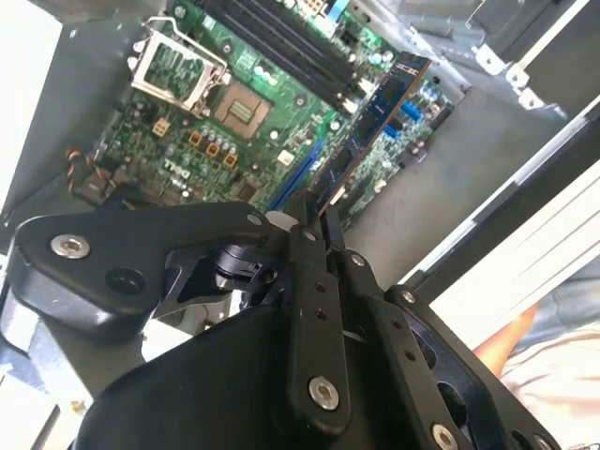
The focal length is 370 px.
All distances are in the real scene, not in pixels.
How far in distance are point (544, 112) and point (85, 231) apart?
9.79 inches

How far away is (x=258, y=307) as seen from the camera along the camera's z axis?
8.7 centimetres

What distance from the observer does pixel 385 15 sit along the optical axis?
0.311m

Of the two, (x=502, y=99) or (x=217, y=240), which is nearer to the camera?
(x=217, y=240)

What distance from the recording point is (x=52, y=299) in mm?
64

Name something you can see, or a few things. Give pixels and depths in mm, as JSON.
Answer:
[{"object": "ram", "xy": [377, 105], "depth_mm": 140}]

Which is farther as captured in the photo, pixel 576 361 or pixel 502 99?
pixel 576 361

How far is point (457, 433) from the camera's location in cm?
6.6

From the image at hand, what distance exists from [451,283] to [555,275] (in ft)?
1.174

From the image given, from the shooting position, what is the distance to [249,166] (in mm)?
361

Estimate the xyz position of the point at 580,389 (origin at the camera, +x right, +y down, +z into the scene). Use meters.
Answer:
(0.544, 0.319, 0.709)

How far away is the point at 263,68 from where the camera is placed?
31.6cm

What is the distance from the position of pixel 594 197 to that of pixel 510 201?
31.6cm

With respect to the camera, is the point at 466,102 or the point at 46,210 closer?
the point at 46,210

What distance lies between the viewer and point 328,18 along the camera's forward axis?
27.8cm

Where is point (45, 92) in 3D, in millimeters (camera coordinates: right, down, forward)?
(-131, -68, 189)

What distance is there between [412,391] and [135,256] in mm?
61

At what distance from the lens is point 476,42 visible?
0.632 feet
